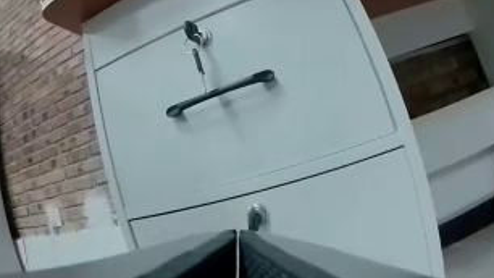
Not the length, the width: how wide is the white top drawer seen at (x=323, y=105) (cm)? Leave out the unit.
Answer:
17.6
camera to the white top drawer seen at (x=323, y=105) distance pls
Measure in cm. Leave out the unit.
Answer:
21.8
